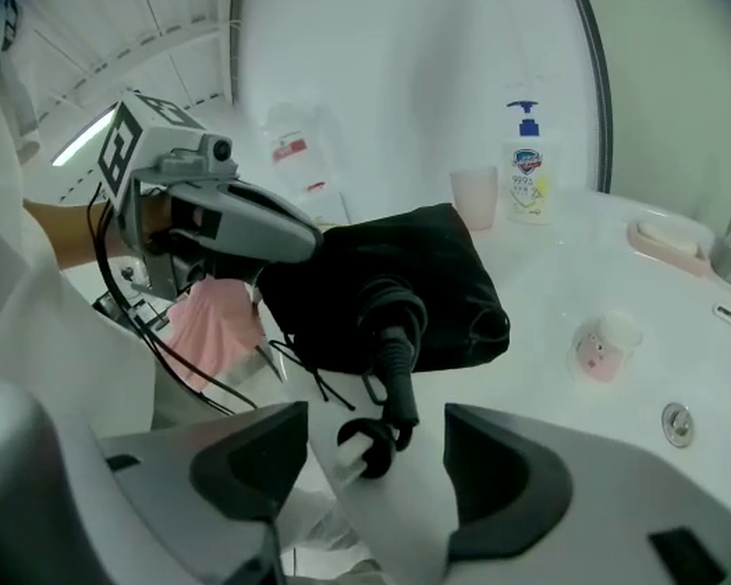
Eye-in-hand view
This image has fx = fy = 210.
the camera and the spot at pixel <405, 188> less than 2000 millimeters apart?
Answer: yep
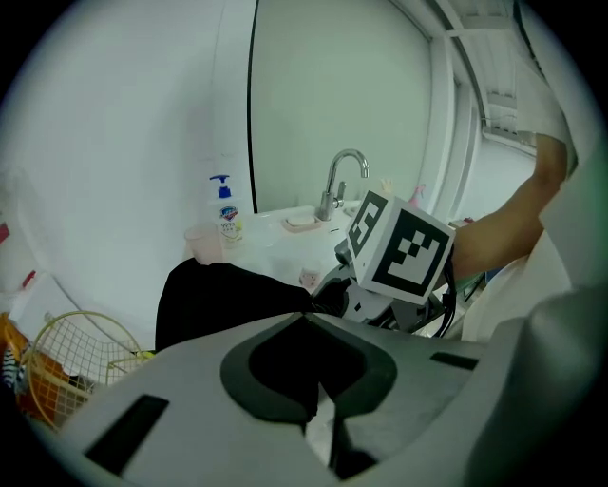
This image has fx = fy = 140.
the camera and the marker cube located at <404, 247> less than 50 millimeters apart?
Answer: nope
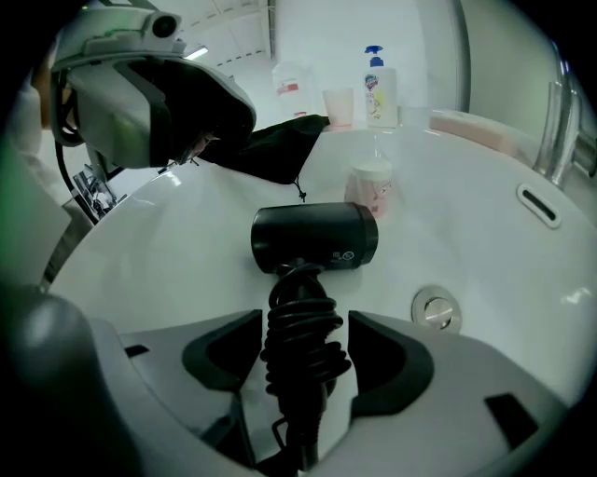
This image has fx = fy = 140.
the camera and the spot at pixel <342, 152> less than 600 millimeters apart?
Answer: yep
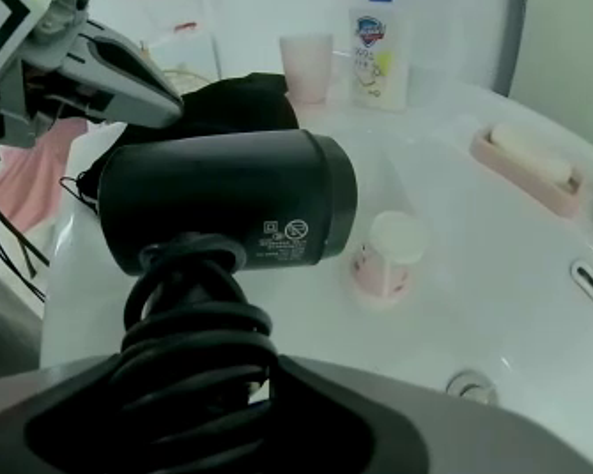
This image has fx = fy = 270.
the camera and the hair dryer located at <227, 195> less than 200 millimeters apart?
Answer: yep
